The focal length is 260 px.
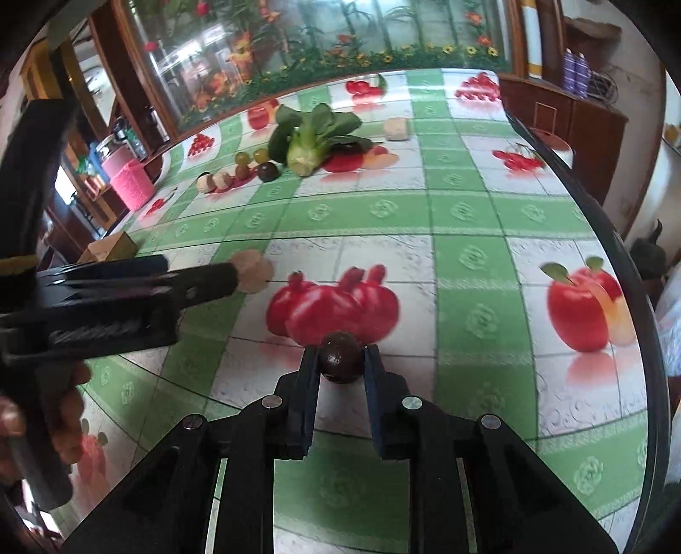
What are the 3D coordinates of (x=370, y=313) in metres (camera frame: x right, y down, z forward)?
(0.019, 0.017, 0.155)

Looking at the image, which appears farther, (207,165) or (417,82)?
(207,165)

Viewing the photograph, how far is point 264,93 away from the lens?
950 mm

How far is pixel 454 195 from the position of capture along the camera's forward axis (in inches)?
8.00

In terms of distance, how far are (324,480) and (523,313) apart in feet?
0.467

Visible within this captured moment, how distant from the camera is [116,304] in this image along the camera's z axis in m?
0.066

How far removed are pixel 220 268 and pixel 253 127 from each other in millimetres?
431

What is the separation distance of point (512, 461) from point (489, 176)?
249mm

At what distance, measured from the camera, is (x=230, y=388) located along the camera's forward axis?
14.4cm

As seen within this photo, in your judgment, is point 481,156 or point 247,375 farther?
point 481,156

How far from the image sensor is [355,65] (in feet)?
2.699

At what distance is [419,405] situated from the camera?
0.228 ft

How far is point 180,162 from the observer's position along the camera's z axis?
19.79 inches

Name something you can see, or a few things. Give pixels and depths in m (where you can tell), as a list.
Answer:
- printed pomegranates (336, 302): 0.165 m
- wood-framed glass cabinet (297, 38)
- bok choy (308, 136): 0.268 m
- pink basket (129, 183): 0.382 m
- dark brown round fruit (340, 357): 0.108 m

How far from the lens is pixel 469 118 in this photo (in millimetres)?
303

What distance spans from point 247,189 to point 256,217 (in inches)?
3.21

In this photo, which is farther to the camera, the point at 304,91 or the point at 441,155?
the point at 304,91

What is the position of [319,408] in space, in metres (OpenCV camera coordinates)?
(-0.010, 0.065, 0.126)
